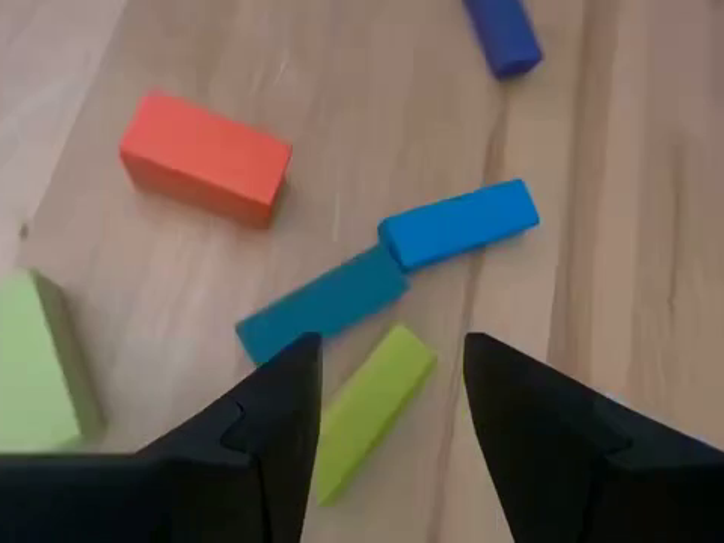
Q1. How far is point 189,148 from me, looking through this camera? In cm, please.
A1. Approximately 18.5 cm.

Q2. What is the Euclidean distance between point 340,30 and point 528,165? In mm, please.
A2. Approximately 121 mm.

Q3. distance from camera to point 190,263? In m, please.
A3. Approximately 0.204 m.

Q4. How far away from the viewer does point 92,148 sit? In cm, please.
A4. Approximately 20.4 cm.

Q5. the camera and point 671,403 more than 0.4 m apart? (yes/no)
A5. No.

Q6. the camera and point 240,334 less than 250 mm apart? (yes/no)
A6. Yes.

